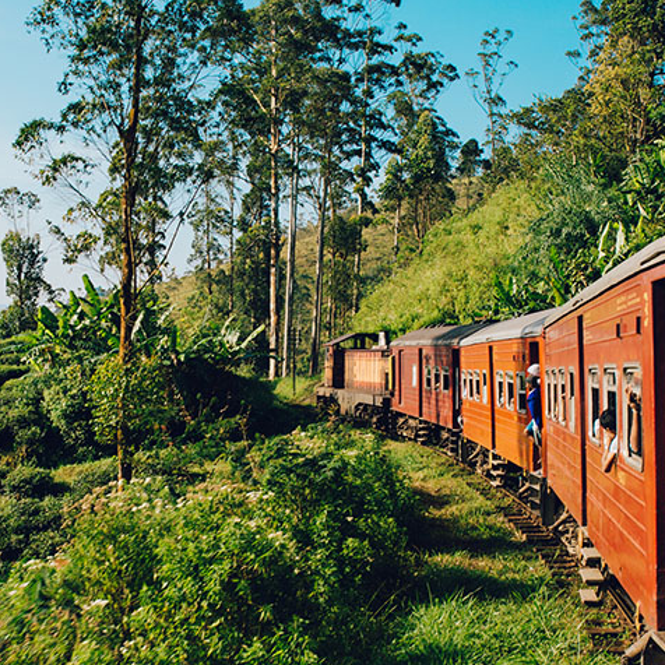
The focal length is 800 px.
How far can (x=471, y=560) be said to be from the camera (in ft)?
32.6

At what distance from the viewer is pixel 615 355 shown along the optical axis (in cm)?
590

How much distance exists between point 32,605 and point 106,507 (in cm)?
308

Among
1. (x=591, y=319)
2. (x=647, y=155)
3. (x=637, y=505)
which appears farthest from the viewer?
(x=647, y=155)

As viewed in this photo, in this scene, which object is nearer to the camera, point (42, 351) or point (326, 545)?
point (326, 545)

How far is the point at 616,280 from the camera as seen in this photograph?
590 centimetres

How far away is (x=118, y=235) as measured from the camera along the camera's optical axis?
1889 centimetres

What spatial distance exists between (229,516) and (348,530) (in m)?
1.91

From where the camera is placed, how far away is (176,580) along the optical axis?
6.16 meters

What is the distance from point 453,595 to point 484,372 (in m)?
6.53

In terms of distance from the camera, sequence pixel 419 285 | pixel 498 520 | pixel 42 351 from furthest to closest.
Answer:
1. pixel 419 285
2. pixel 42 351
3. pixel 498 520

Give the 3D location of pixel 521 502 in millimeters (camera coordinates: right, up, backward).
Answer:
(3109, -2793, -13095)

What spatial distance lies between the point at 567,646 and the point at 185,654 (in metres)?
3.40

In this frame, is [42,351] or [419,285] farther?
[419,285]

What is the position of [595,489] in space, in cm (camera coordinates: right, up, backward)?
(231, -138, -701)

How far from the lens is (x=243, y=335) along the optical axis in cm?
4658

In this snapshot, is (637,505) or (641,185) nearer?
(637,505)

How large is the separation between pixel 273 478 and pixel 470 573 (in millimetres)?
2546

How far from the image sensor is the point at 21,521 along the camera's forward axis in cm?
1554

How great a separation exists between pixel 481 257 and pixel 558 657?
31.3m

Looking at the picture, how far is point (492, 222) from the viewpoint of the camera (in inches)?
1700

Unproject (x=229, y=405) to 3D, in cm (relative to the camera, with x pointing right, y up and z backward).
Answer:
(-348, -249, -2690)

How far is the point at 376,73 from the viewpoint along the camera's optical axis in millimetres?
46423
